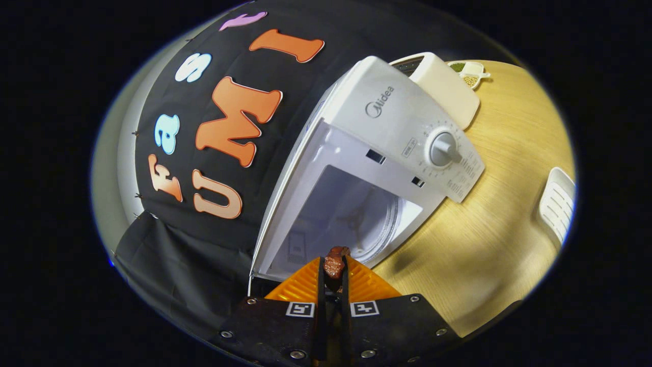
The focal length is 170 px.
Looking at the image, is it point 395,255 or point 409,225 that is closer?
point 409,225

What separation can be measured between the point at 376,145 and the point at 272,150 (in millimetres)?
573

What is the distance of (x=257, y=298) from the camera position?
64 mm

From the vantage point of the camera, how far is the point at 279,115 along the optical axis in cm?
54.2

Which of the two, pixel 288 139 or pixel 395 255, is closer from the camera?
pixel 395 255

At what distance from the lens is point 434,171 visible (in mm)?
153

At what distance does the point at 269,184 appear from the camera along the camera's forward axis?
0.706m

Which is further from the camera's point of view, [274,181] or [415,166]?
[274,181]

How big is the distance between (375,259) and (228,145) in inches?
26.86

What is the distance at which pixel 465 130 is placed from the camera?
8.83 inches

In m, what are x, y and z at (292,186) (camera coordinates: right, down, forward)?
(-0.041, -0.005, 0.171)

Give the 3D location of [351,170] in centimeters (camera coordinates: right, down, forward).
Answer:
(2.1, -2.3, 16.9)

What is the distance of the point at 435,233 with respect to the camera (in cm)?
23.5

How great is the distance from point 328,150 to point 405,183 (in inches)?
4.23

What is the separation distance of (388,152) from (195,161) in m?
0.805

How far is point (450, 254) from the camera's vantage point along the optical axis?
192 mm

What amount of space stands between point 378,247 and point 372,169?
20.3 cm

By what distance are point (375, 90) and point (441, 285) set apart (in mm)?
300

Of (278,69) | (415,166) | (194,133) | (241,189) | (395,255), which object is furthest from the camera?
(241,189)

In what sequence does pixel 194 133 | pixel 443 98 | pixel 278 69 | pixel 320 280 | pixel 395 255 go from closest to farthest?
1. pixel 320 280
2. pixel 443 98
3. pixel 395 255
4. pixel 278 69
5. pixel 194 133

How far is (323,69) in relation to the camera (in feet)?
1.493

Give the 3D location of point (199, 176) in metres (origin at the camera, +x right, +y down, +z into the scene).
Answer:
(-0.625, -0.078, 0.613)

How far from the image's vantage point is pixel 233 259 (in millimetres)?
829
